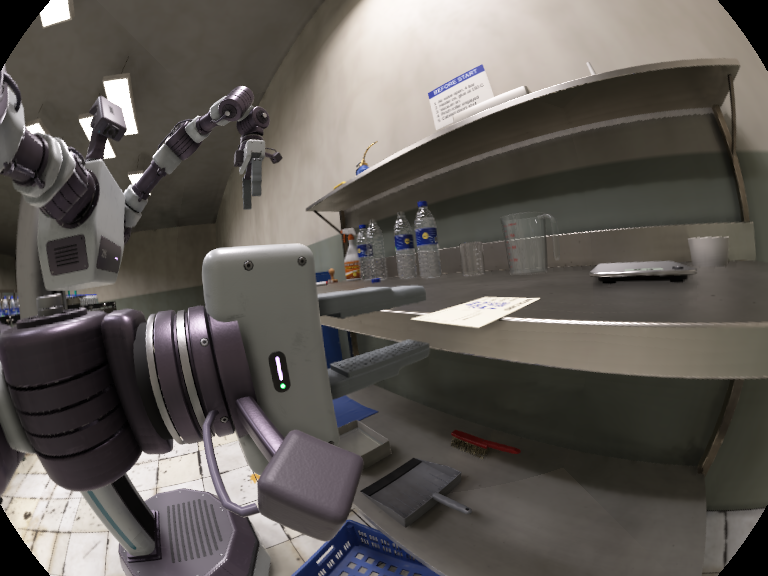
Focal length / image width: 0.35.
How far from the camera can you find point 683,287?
0.536 feet

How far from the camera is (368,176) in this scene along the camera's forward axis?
3.341ft

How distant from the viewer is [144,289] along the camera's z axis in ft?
25.13

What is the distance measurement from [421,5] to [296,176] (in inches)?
67.18

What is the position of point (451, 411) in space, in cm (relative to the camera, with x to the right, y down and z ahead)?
(31.9, 58.4, 113.7)

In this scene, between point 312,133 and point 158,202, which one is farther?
point 158,202

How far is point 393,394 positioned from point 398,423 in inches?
11.69

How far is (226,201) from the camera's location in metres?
6.12

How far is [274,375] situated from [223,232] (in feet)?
28.46

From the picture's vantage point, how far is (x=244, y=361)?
8.8 cm

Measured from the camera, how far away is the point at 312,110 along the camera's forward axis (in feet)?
5.90

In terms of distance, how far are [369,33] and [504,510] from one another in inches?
94.40

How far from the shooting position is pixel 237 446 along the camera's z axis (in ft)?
4.08

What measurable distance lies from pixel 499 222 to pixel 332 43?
2032 mm

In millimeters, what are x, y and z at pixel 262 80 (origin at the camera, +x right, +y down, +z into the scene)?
(-1691, -2889, 2629)

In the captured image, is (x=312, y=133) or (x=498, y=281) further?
(x=312, y=133)

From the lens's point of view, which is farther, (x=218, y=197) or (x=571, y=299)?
(x=218, y=197)

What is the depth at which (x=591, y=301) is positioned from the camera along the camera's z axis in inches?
7.91

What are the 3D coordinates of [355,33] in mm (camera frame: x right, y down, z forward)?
(-201, -1795, 1254)

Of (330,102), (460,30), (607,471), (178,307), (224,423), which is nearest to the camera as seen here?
(224,423)

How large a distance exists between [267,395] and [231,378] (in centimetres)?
2.3

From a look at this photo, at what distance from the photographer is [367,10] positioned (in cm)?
112.0

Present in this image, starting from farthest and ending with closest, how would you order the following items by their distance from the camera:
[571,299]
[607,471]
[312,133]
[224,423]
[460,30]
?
1. [312,133]
2. [460,30]
3. [607,471]
4. [571,299]
5. [224,423]
